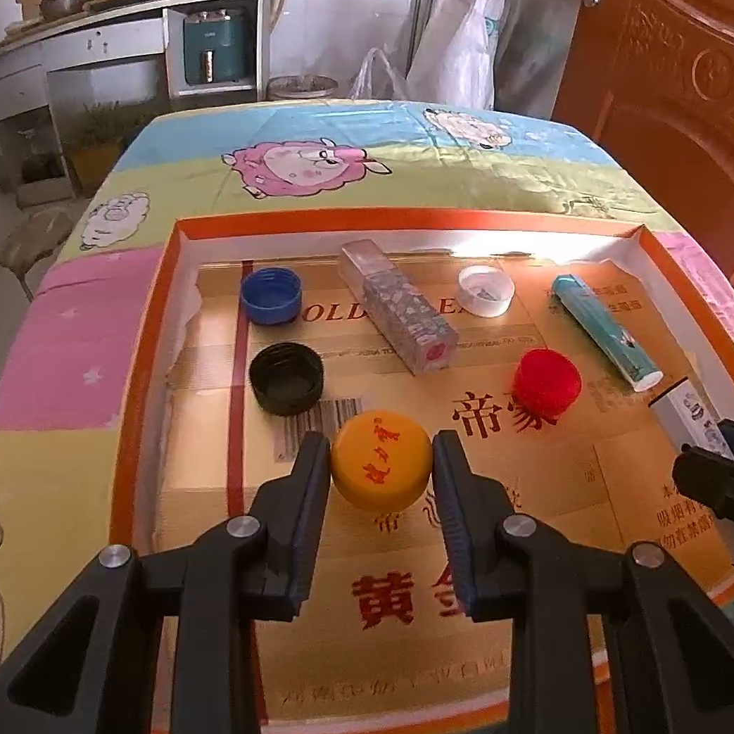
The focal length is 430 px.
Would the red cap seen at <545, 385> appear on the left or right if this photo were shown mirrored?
Left
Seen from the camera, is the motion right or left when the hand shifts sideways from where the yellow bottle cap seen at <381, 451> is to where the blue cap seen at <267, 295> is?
Left
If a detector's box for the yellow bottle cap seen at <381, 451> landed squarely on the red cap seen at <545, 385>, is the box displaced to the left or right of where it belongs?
Right
